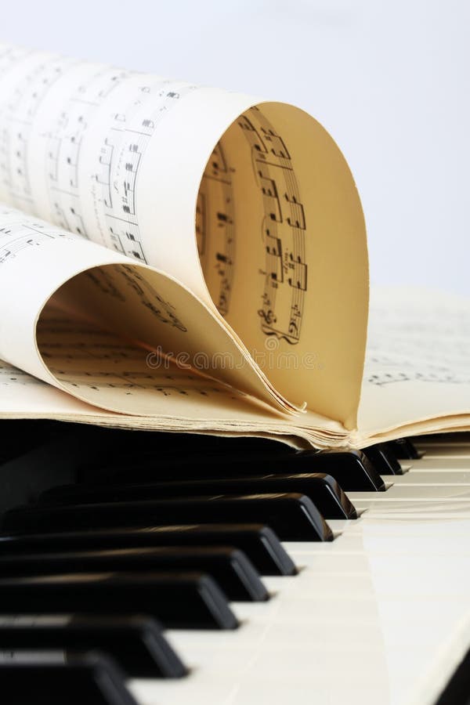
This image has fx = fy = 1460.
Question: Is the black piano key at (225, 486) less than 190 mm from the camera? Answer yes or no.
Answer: no

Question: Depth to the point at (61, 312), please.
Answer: Estimated at 563 mm.

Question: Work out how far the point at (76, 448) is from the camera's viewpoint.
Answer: I'd estimate 462 mm.

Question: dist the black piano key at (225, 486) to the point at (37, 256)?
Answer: Close to 86 mm.

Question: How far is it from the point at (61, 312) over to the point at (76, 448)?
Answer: Roughly 112 mm.

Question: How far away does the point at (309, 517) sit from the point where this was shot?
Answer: 372 mm from the camera.

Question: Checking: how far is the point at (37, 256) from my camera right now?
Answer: Approximately 418 mm.

